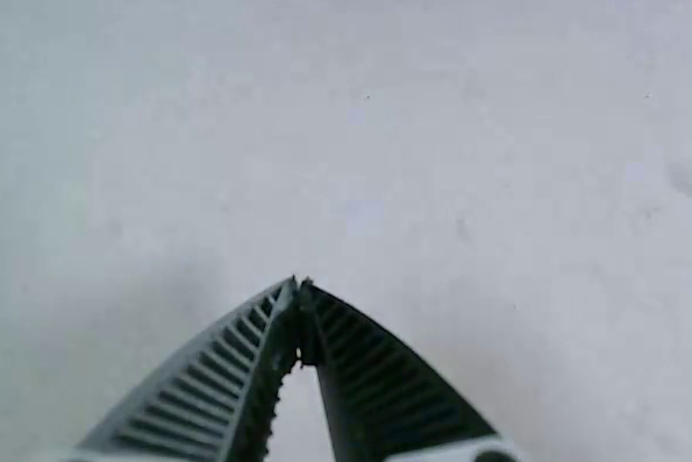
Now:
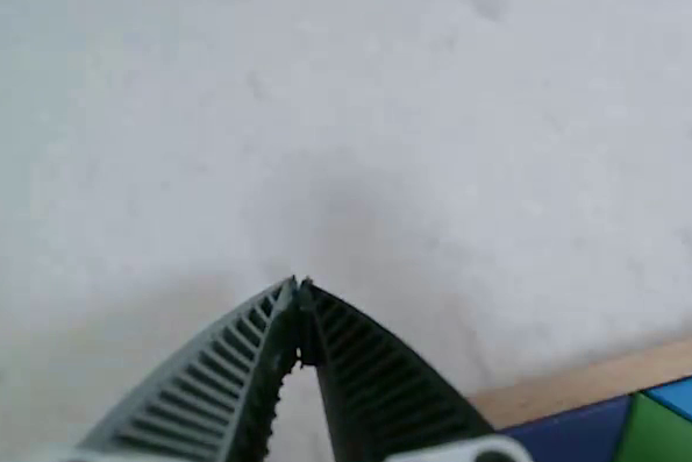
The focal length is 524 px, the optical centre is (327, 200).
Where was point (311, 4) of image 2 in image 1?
[501, 153]
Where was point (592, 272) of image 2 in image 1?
out of view
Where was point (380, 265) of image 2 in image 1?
[570, 447]
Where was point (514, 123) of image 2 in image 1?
out of view
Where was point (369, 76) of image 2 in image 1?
[557, 236]
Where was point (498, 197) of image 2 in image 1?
[688, 390]
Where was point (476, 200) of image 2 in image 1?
[666, 391]
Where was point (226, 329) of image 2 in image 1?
on the gripper
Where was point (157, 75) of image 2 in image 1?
[357, 203]
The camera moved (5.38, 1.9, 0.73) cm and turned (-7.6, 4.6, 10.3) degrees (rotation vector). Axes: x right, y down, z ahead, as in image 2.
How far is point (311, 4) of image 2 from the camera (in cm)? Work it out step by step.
In image 1: (501, 153)
Lens distortion: small
Corrected for the turn = (501, 153) rotated by (7.6, -4.6, -10.3) degrees = (442, 57)
Shift in x = 442 − 311 = 131 px
Pixels from centre = 442 − 327 = 115 px
Depth = (focal length × move right − pixels from centre × move ahead) / shift = (524 × 5.38 − 115 × 0.73) / 131 = (2819.12 − 83.95) / 131 = 2735.17 / 131 = 20.9 cm
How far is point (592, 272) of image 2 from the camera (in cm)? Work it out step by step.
In image 1: out of view, so can't triangulate
Estimated depth ≈ 17.3 cm
